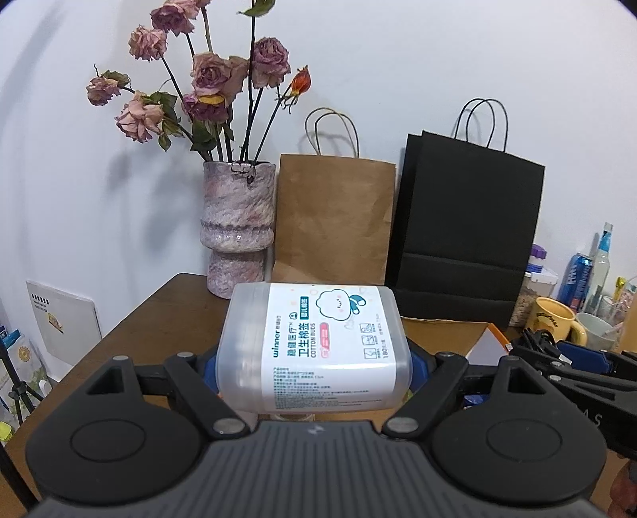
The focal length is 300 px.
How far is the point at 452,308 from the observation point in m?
0.484

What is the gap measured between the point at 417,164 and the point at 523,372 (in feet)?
1.341

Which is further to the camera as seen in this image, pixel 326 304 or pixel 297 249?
pixel 297 249

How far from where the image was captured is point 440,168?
0.421 meters

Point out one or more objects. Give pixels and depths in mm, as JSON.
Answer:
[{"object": "cotton-bud box", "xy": [315, 347], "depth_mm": 116}]

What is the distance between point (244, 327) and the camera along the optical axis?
0.122m

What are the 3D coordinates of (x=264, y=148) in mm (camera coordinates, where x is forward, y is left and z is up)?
(528, 100, 223)

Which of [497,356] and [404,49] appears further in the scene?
[404,49]

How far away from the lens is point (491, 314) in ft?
1.581

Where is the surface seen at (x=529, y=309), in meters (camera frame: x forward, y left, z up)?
(0.484, -0.428, -0.087)

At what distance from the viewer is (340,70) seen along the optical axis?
0.467m

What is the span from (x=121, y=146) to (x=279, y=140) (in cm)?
38.5

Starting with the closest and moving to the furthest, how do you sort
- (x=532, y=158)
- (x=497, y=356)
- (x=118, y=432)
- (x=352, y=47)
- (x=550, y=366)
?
1. (x=118, y=432)
2. (x=550, y=366)
3. (x=497, y=356)
4. (x=352, y=47)
5. (x=532, y=158)

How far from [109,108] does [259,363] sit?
0.744 meters

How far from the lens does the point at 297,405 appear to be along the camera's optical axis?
0.109 metres

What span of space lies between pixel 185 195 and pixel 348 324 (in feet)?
1.838

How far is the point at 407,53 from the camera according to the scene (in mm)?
443

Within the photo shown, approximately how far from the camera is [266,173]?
0.458 metres
